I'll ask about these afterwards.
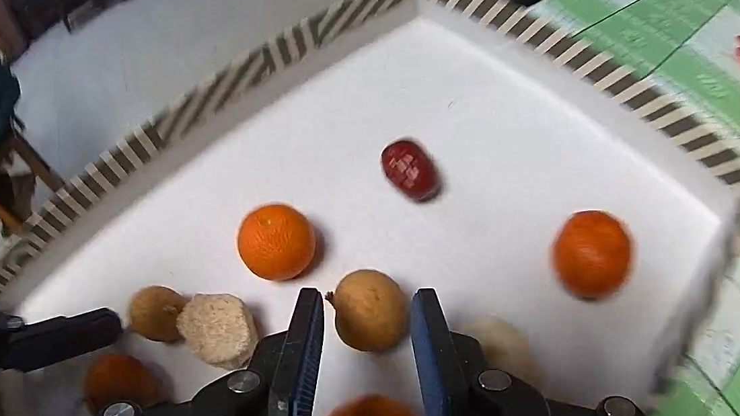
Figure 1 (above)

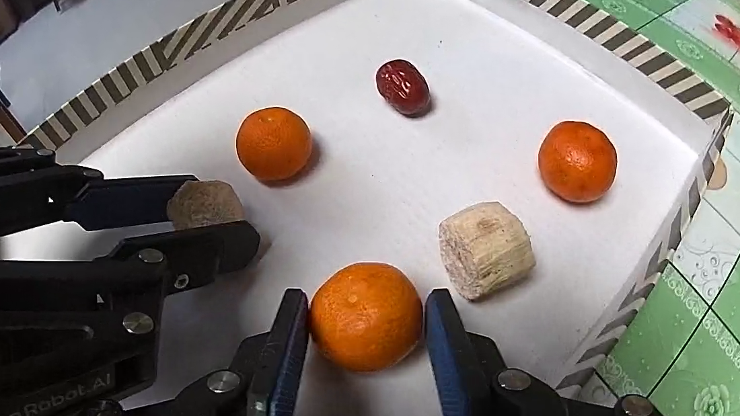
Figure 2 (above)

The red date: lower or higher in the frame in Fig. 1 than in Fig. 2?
lower
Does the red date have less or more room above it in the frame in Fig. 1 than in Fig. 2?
more
